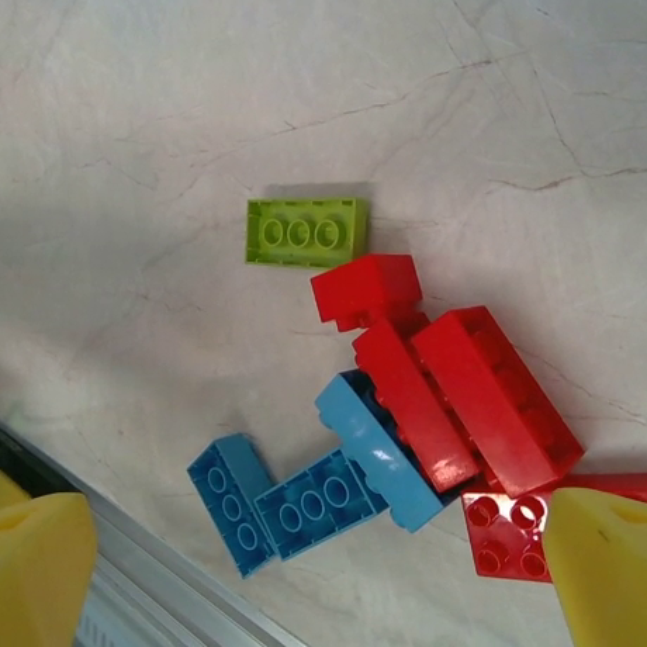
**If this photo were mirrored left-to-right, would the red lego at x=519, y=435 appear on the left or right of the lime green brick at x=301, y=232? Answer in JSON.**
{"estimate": "left"}

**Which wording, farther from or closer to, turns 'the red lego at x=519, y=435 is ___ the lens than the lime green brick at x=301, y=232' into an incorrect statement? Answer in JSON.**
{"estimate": "farther from"}

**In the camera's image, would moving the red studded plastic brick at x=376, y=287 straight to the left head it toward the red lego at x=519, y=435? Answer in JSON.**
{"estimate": "no"}

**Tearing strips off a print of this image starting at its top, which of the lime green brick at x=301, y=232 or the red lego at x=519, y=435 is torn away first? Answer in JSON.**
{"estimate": "the lime green brick"}

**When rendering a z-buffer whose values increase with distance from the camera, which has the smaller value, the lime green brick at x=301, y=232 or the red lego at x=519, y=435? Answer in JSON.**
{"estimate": "the red lego"}

